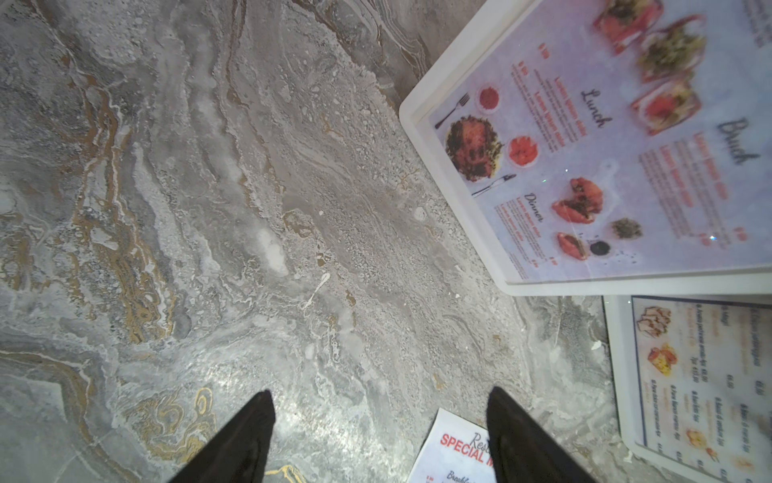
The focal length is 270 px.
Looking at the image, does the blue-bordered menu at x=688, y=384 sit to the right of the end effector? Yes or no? yes
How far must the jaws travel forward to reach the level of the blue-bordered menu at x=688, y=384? 3.3 inches
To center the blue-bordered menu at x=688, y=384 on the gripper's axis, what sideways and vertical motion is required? 9.8 inches to the right, 4.0 inches down
